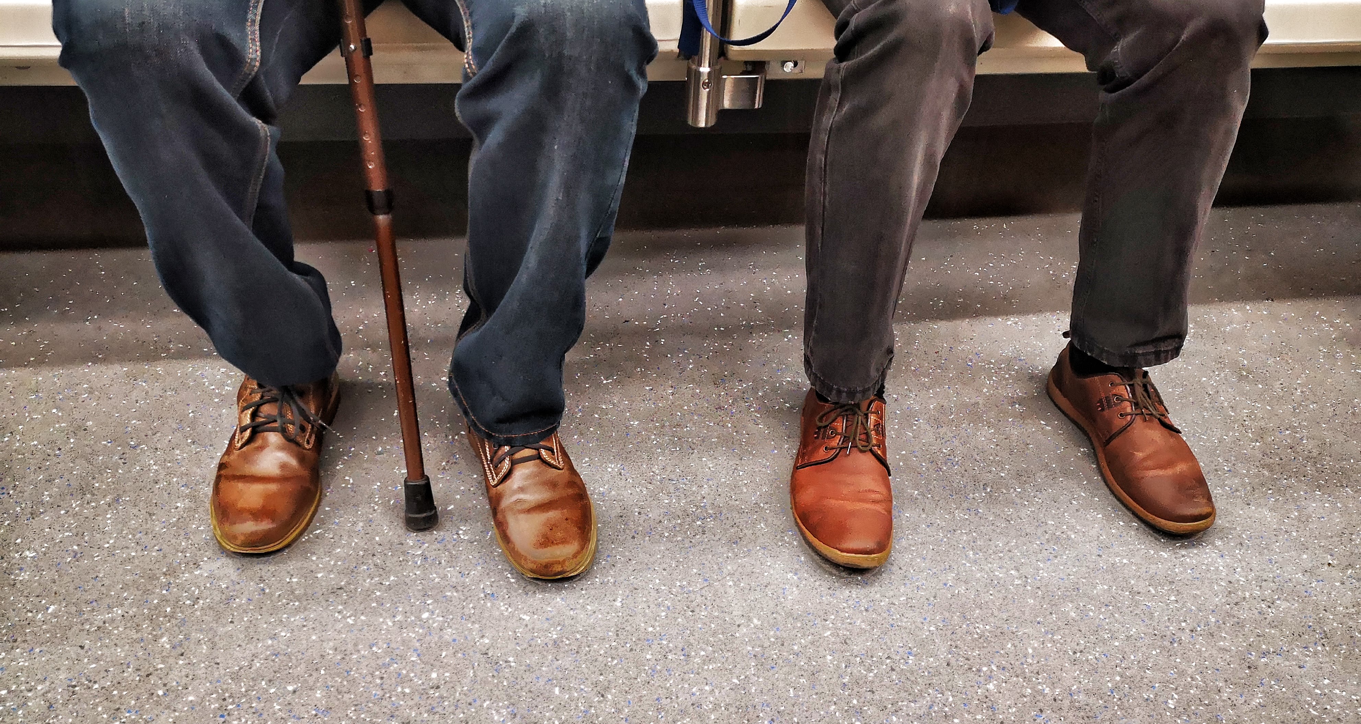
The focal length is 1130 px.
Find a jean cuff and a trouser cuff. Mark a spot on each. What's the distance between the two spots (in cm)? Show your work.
Jean cuff: pixel (500, 433), depth ~ 113.2 cm
Trouser cuff: pixel (1128, 354), depth ~ 123.8 cm
Gap in the image plane ~ 67.7 cm
Depth gap = 123.8 - 113.2 = 10.6 cm
Total distance = sqrt(gap in the image plane**2 + depth gap**2) = sqrt(67.7**2 + 10.6**2) = 68.5 cm
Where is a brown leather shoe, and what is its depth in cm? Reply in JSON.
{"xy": [1137, 445], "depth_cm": 121.9}
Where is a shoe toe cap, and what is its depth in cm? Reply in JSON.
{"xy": [260, 513], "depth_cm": 110.0}
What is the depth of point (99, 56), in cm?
95.7
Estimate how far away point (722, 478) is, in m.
1.241
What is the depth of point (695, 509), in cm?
119.5
